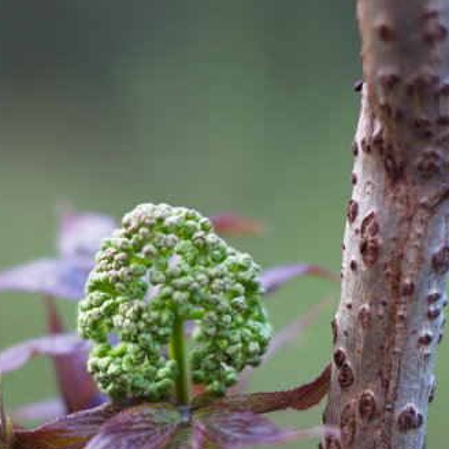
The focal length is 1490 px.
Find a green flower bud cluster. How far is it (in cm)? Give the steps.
Location: (166, 296)
Opposite edges: (147, 397), (195, 211)
Size in the image = sqrt((195 - 147)^2 + (397 - 211)^2) = 192 px
True size: about 3.1 cm
Distance = focal length * true size / size in the image = 1490 * 3.1 / 192 = 24.1 cm
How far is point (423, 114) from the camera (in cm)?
22.3
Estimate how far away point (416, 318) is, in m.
0.235
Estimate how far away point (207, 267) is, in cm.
23.7
